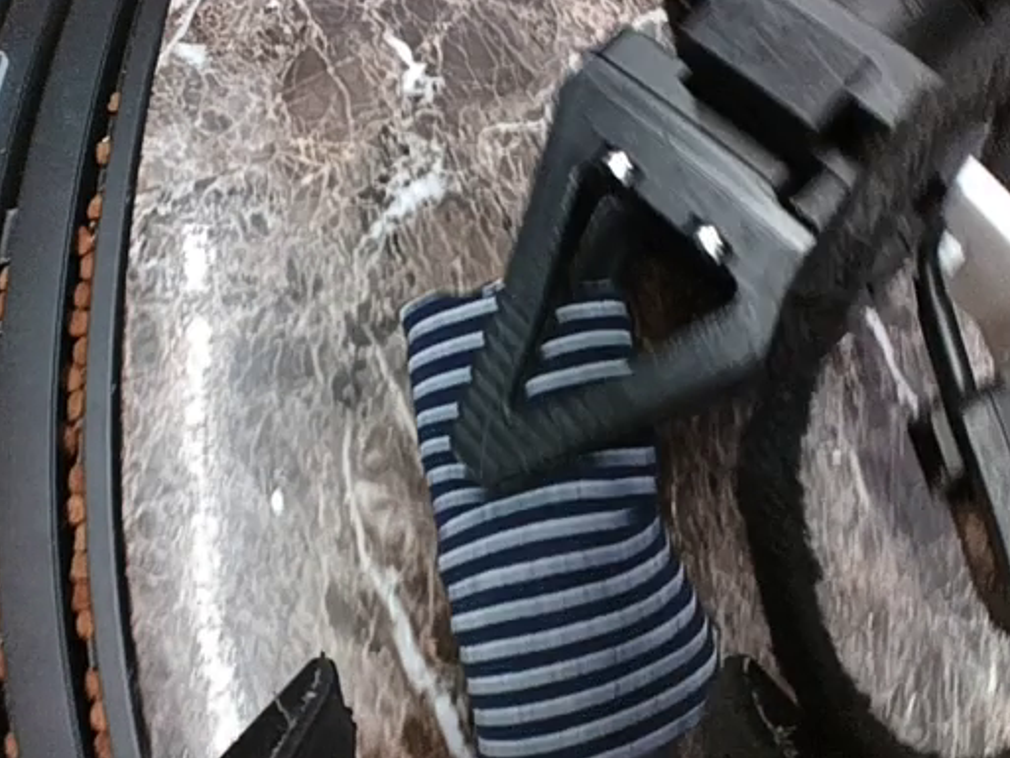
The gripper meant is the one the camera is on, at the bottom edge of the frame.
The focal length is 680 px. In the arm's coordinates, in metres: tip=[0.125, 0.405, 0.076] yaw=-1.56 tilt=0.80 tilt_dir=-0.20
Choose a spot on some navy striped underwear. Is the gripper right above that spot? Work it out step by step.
Navy striped underwear: at (585, 638)
Where the gripper would land: (498, 701)
Offset right in the image ≈ 0.016 m
Offset up in the image ≈ 0.012 m
Image right, in the arm's axes = (cos(yaw), sin(yaw)) = (cos(-1.56), sin(-1.56)) = (0.011, -1.000)
Image up, in the arm's axes = (-sin(yaw), cos(yaw)) = (1.000, 0.011)
Move = offset right × image right + offset up × image up = 0.016 × (0.011, -1.000) + 0.012 × (1.000, 0.011) = (0.012, -0.016) m
Goal = tip + move = (0.125, 0.405) + (0.012, -0.016) = (0.137, 0.389) m
Distance to move = √(0.012² + (-0.016)²) = 0.02000 m
Lined up (within 0.02 m)? 0.02000 ≥ 0.02, so no
